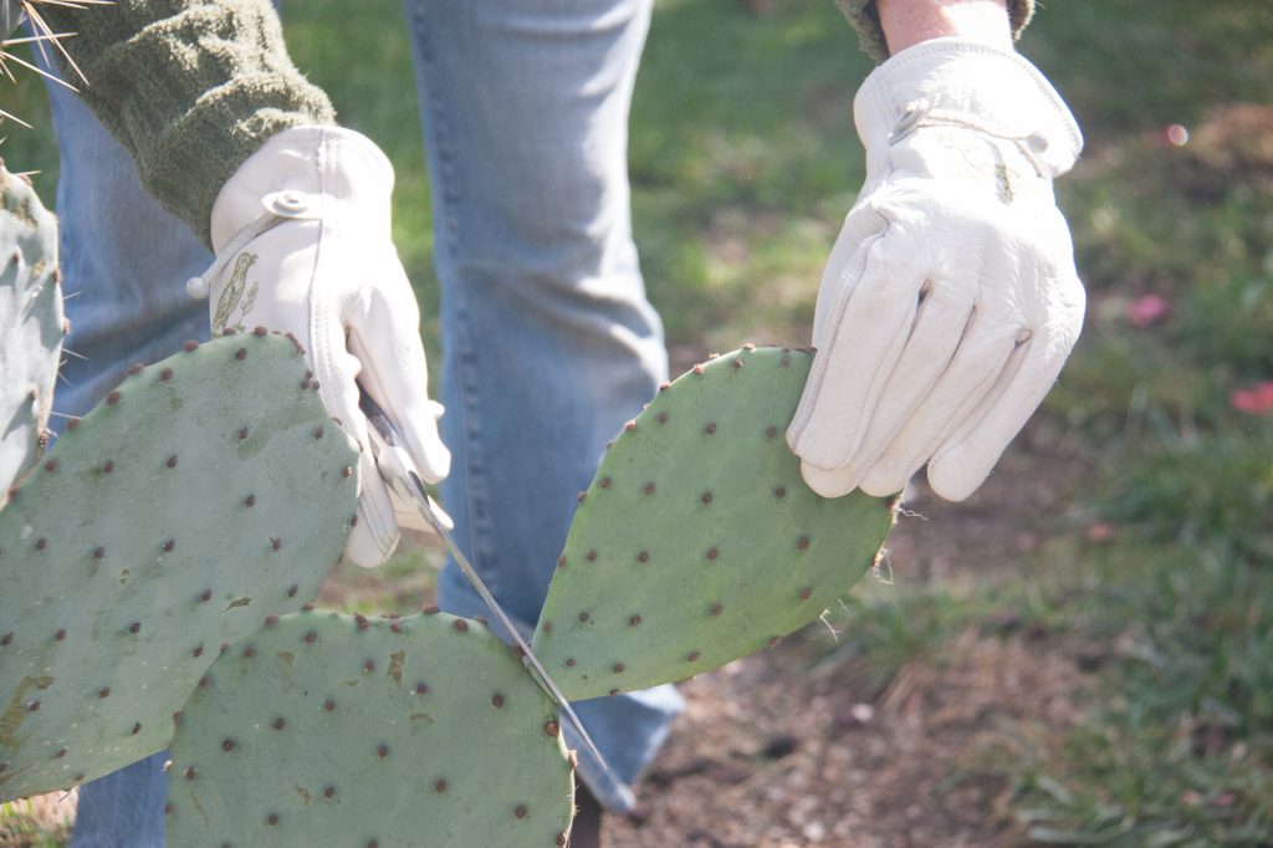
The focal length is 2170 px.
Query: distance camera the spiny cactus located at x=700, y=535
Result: 971 millimeters.
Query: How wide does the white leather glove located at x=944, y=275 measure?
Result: 111 millimeters.
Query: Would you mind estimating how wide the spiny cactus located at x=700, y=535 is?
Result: 116 millimeters.
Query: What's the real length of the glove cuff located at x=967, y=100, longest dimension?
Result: 102 millimeters.
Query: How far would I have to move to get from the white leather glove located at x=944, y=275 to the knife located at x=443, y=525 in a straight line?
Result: 245 millimeters.
